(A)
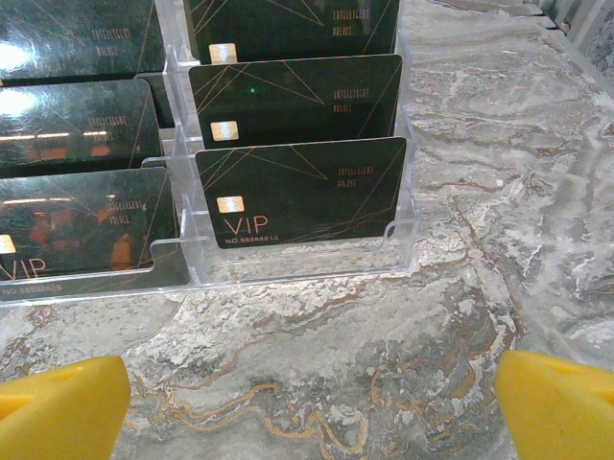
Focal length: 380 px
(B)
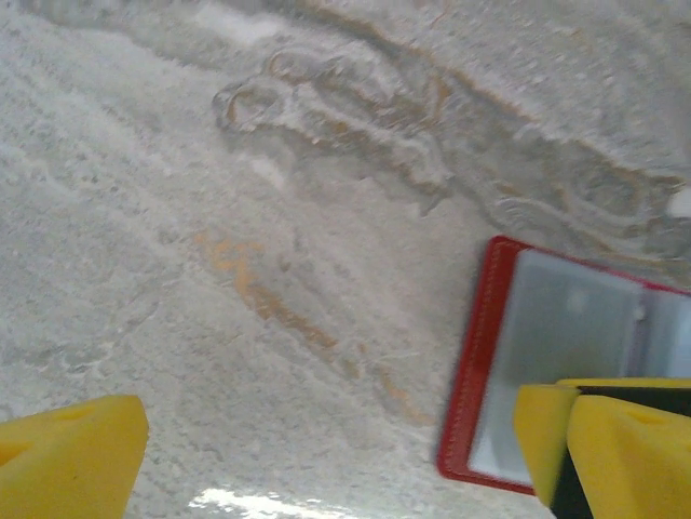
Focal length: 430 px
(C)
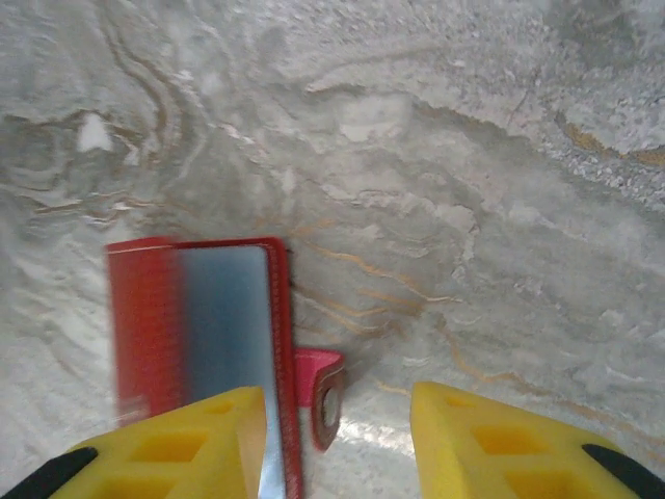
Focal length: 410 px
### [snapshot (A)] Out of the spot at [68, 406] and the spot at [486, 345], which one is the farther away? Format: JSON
{"estimate": "spot at [486, 345]"}

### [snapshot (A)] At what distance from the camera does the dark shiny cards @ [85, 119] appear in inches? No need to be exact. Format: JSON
{"estimate_in": 6}

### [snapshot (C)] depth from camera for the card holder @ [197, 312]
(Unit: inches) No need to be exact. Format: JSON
{"estimate_in": 6}

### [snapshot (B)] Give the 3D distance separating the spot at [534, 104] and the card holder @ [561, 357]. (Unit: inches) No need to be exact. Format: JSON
{"estimate_in": 5}

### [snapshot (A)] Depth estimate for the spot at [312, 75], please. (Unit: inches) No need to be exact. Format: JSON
{"estimate_in": 6}

